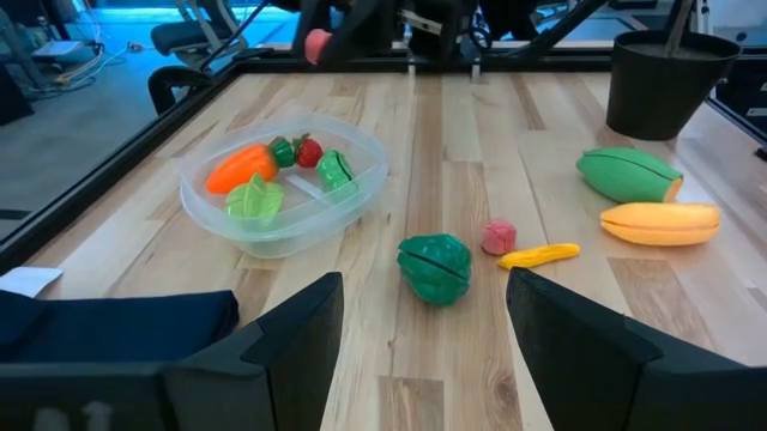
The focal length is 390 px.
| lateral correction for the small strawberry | left |
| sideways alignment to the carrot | left 15.5 centimetres |
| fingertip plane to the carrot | 27.1 centimetres |
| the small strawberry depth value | 40.9 centimetres |
